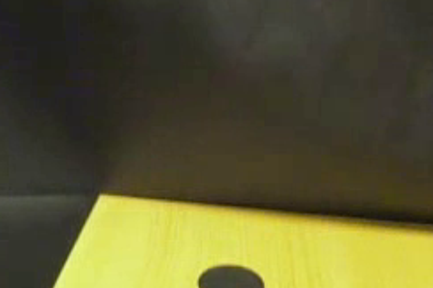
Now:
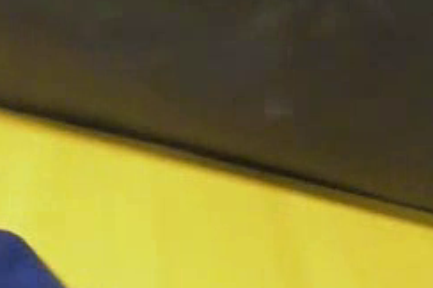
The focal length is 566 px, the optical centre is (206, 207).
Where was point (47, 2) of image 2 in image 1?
[339, 106]
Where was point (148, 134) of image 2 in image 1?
[431, 213]
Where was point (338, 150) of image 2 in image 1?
out of view
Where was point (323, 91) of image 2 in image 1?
out of view
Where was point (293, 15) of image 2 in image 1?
out of view
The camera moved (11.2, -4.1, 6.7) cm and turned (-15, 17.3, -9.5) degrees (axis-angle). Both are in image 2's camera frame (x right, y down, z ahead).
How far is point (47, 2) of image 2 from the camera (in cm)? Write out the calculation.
Same point in image 1: (339, 106)
Lens distortion: too large to triangulate
Depth ≈ 36.9 cm
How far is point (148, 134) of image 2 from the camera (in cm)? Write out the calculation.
Same point in image 1: (431, 213)
Lens distortion: too large to triangulate
Depth ≈ 48.0 cm
